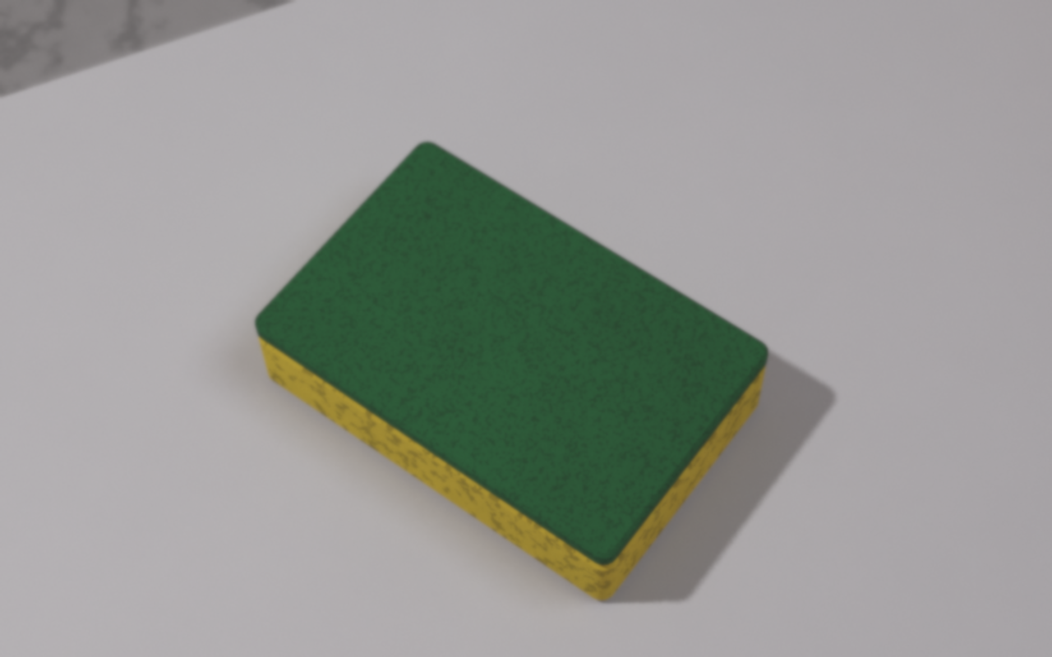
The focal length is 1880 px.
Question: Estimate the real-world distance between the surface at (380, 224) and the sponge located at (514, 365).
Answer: Around 55 mm.

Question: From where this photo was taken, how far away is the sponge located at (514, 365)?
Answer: Around 467 mm.

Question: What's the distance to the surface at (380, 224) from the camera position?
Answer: Around 489 mm.

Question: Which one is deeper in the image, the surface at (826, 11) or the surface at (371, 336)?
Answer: The surface at (826, 11).

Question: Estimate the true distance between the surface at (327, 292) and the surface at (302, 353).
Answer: Around 19 mm.

